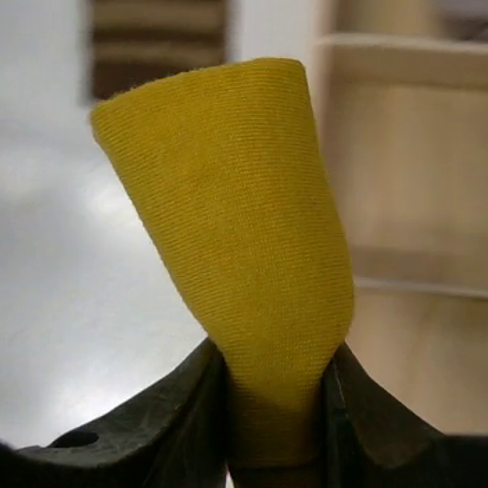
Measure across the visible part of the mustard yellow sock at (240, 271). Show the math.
Physical span ≈ 8.9 cm
Edges: (191, 71), (293, 482)
Apparent span = √((293 − 191)² + (482 − 71)²) = 423 px
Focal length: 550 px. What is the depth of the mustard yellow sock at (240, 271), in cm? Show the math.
Depth = focal length × physical span / apparent span = 550 × 8.9 / 423 = 11.6 cm
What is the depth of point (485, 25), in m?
0.250
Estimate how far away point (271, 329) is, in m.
0.112
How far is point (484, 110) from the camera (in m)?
0.285
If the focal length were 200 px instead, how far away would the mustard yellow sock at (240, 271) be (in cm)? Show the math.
Depth = focal length × physical span / apparent span = 200 × 8.9 / 423 = 4.2 cm
